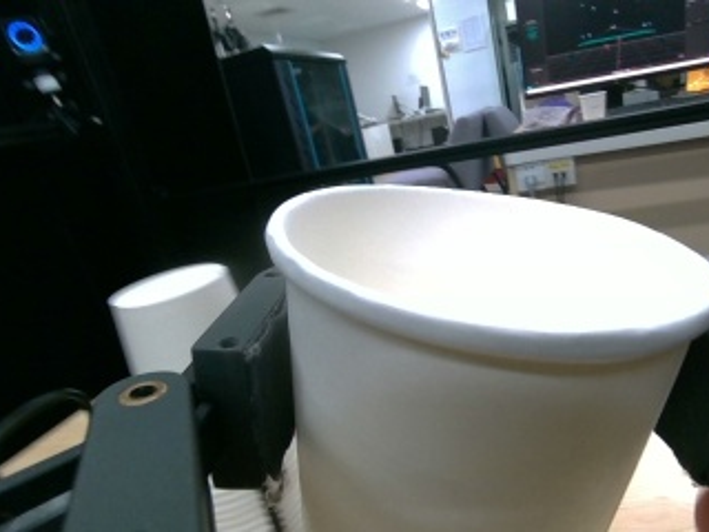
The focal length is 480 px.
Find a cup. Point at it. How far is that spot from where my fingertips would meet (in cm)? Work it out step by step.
Where the fingertips would meet: at (464, 302), depth ≈ 11.2 cm
Cup: at (455, 326), depth ≈ 5.0 cm
Forward = object depth − fingertip depth = 5.0 − 11.2 = -6.2 cm
Right of the fingertips ≈ -0.6 cm
Down from the fingertips ≈ -0.2 cm
Total distance = √(forward² + right² + down²) = √((-6.2)² + (-0.6)² + (-0.2)²) = 6.2 cm
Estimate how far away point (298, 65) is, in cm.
154.7
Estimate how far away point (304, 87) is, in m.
1.569
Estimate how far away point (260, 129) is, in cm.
146.3
